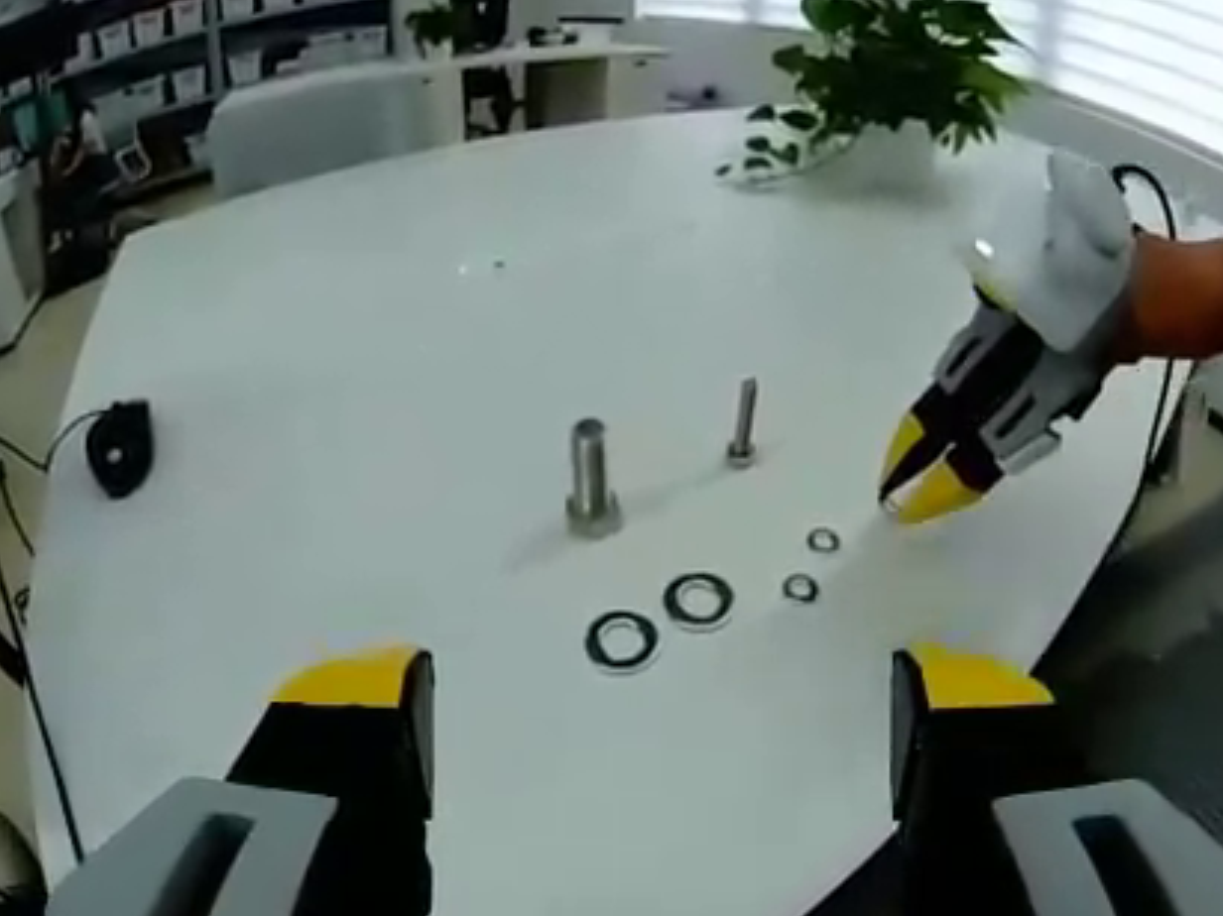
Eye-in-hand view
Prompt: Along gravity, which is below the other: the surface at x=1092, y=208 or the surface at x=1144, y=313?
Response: The surface at x=1144, y=313.

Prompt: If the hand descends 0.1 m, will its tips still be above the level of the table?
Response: Yes.

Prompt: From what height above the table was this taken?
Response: About 0.270 m.

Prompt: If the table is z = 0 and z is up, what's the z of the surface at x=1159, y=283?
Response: About 0.189 m.

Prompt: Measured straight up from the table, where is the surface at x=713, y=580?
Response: About 0.000 m.

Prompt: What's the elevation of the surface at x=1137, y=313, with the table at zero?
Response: About 0.173 m.

